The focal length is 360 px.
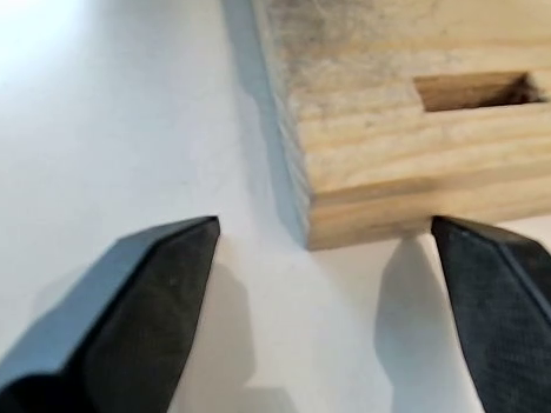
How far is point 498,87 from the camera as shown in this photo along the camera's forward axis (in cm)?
10.6

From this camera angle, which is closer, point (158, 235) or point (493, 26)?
point (158, 235)

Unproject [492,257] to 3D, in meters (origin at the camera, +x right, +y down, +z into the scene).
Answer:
(0.043, 0.010, 0.066)

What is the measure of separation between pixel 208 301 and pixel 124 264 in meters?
0.03

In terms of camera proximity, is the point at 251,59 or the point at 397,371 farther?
the point at 251,59

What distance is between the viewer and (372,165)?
8.4cm

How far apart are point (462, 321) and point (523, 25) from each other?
105 millimetres

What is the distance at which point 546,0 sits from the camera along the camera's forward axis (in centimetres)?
12.5

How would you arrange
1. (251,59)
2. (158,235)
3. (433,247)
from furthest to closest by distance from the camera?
(251,59), (433,247), (158,235)

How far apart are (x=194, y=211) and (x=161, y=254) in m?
0.04

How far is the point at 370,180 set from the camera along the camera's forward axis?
0.08 metres

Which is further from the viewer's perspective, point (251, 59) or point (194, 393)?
point (251, 59)

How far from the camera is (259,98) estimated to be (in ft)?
0.45

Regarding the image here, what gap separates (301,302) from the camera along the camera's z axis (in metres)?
0.10

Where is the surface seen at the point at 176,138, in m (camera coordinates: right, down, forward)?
(-0.033, -0.023, 0.125)

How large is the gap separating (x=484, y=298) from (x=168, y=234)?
6.7 cm

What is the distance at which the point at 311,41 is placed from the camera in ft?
0.35

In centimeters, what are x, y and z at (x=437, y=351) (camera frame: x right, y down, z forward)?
(4.3, 3.8, 9.0)

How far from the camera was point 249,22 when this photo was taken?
0.16 m

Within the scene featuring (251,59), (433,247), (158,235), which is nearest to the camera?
(158,235)

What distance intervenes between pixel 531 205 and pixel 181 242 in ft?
0.34

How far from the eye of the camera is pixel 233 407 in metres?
0.08

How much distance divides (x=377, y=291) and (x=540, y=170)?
5.5 cm
